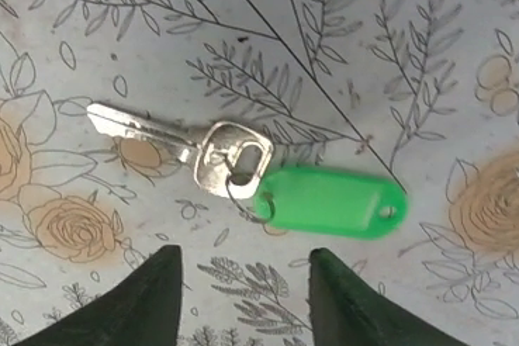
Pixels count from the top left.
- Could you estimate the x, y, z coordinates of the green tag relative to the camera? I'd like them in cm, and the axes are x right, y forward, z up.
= (1.7, 16.7, -0.3)
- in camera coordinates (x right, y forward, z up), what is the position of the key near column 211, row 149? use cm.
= (-1.0, 16.0, 1.2)
